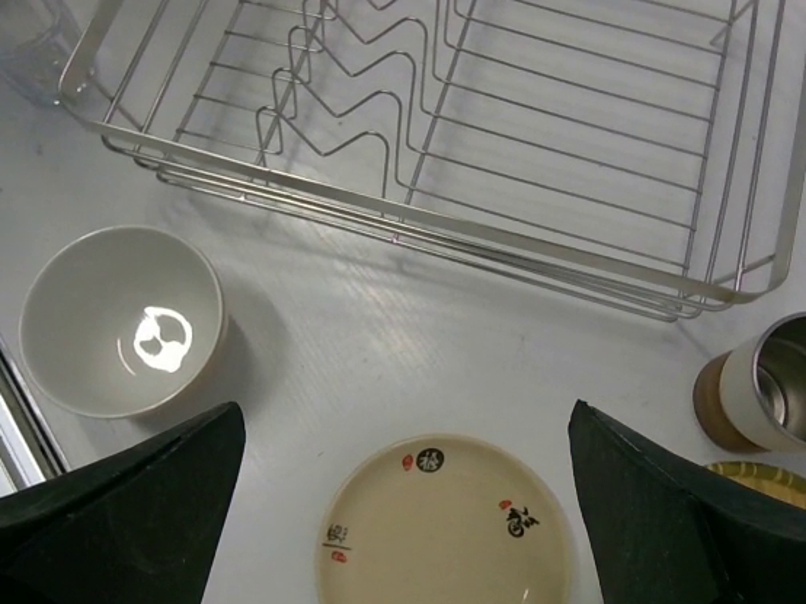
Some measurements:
**Sideways adjustment for the cream speckled plate at pixel (443, 568) in cm?**
right 1.6 centimetres

**do i go right to grab the brown-and-white cup at pixel (784, 386)? Reply YES or NO.**
YES

**Say how far the tool tip is from the white bowl at pixel (122, 320). I need it in cm.**
31.6 centimetres

**would 20 centimetres of forward travel leave the gripper short of the brown-and-white cup at pixel (784, 386)
Reply YES or NO.**
NO

